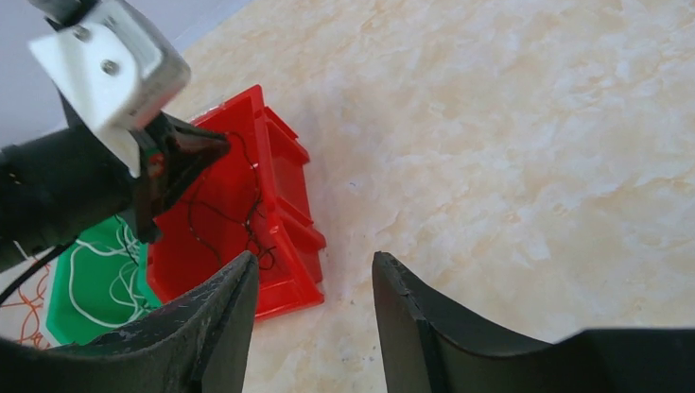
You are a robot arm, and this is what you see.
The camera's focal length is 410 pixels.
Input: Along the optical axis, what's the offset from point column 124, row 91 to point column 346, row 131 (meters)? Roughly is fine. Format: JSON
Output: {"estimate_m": 0.22}
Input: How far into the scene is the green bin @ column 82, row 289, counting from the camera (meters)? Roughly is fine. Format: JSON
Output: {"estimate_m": 0.36}
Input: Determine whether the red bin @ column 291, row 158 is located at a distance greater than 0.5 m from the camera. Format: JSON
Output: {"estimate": false}
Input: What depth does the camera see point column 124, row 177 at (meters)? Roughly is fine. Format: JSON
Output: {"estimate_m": 0.21}
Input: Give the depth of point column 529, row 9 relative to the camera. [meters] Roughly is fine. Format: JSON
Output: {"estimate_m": 0.35}
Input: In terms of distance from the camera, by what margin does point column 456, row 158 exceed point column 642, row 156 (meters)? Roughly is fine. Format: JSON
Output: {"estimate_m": 0.06}
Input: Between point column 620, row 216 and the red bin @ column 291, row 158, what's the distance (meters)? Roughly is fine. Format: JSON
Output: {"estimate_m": 0.25}
